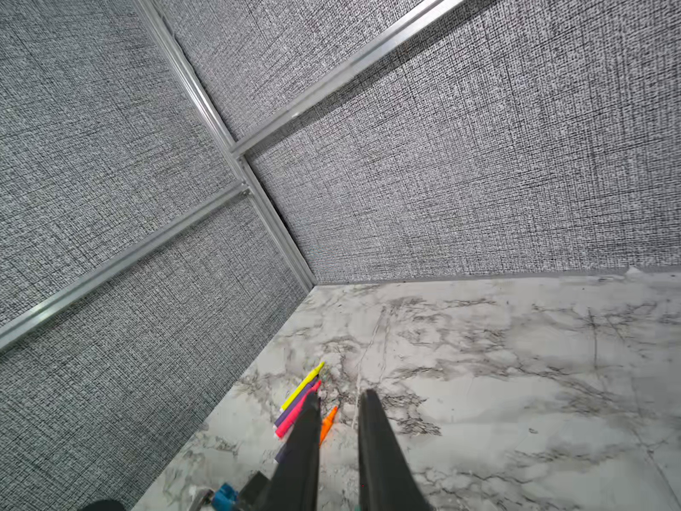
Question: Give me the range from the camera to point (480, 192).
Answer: ~56.0 centimeters

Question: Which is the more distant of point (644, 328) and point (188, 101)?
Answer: point (188, 101)

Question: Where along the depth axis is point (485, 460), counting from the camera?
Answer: ~35.1 centimeters

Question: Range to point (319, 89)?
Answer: ~58.8 centimeters

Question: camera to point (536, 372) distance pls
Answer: ~40.0 centimeters

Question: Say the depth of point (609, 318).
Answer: ~40.8 centimeters

